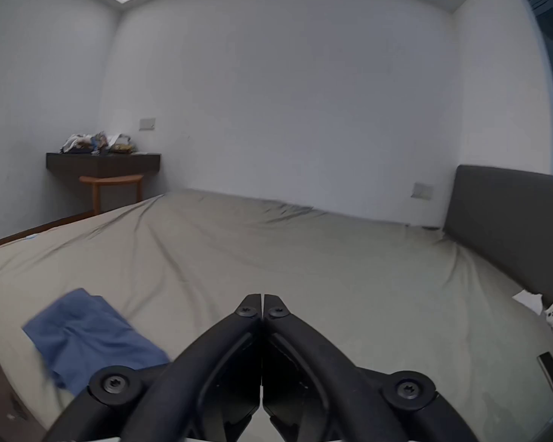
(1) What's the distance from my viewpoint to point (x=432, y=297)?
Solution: It's roughly 53.5 centimeters from the lens.
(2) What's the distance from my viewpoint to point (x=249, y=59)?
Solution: It's roughly 121.9 centimeters from the lens.
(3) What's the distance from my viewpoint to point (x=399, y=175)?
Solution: It's roughly 130.3 centimeters from the lens.
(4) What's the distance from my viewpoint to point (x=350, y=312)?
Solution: It's roughly 47.6 centimeters from the lens.
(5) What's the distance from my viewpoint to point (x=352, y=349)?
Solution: It's roughly 36.2 centimeters from the lens.
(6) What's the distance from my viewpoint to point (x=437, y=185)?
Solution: It's roughly 127.0 centimeters from the lens.
